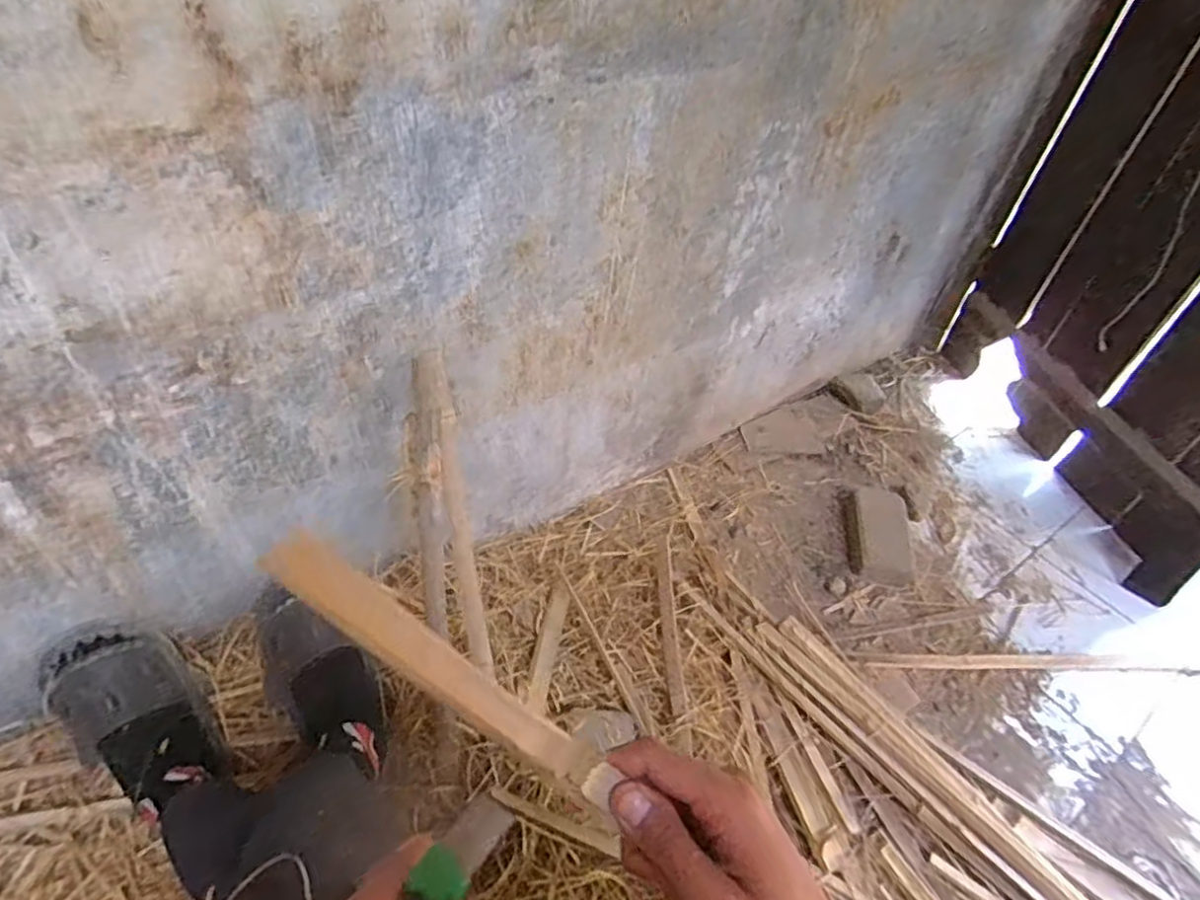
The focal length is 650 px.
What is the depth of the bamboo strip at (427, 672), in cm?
28.2
